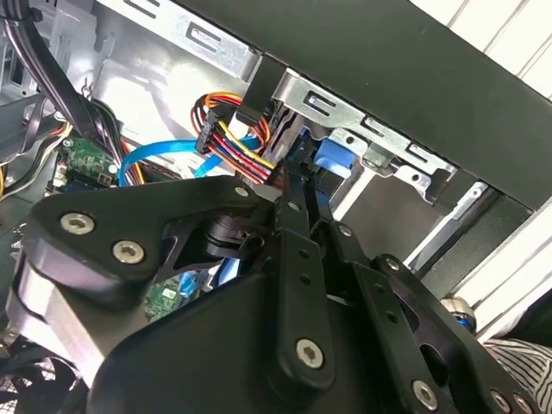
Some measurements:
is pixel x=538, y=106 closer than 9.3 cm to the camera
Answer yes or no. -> No.
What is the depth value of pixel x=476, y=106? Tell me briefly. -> Depth: 12.3 cm.
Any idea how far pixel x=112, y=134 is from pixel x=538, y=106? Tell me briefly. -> Best guess: 23.3 cm.
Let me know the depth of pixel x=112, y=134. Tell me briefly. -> Close to 23.2 cm.
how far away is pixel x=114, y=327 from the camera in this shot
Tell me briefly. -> About 6.5 cm.
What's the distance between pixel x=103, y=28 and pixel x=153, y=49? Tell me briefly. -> 6.0 cm or so.
